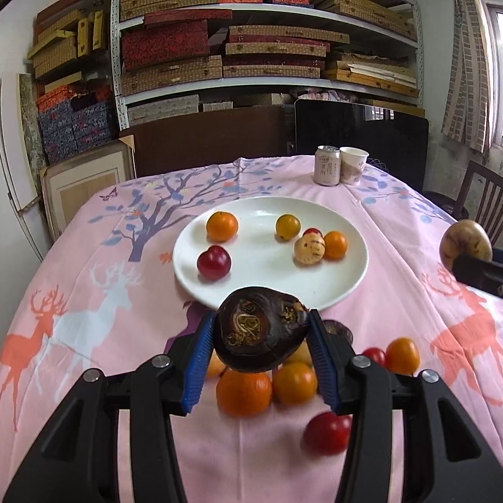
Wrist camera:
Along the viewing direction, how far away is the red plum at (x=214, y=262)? about 27.6 cm
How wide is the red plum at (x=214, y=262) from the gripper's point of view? about 4.2 cm
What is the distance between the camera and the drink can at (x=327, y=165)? about 51.5 cm
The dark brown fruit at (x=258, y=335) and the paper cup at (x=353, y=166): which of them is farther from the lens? the paper cup
